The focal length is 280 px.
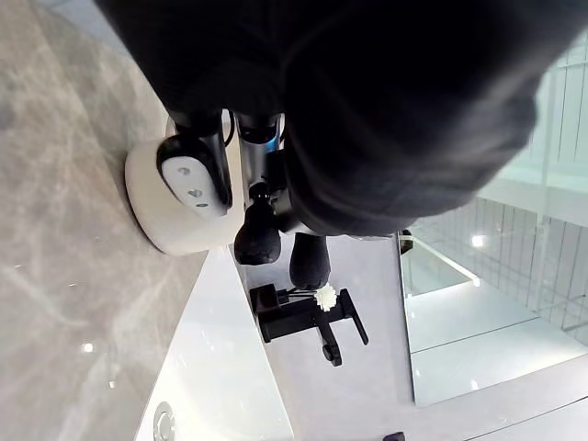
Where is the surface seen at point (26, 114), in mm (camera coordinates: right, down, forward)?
(-76, -33, 77)

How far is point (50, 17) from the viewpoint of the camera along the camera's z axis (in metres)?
0.093

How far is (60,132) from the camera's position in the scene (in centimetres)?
8.9

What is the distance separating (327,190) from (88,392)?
0.096 m

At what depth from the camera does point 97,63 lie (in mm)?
118

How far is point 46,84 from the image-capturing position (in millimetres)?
86

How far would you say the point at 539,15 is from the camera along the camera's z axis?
3.7 centimetres

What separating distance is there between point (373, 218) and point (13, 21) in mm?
114

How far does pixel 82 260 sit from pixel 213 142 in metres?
0.056

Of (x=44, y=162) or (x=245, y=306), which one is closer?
(x=44, y=162)

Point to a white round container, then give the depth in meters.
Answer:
(165, 220), 0.150 meters

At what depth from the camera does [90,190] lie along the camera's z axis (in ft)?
0.327

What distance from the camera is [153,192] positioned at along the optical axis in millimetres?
140

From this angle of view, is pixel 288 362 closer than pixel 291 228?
No

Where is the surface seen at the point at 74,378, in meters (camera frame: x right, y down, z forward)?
(-0.066, 0.043, 0.083)

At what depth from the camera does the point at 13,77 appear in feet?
0.242
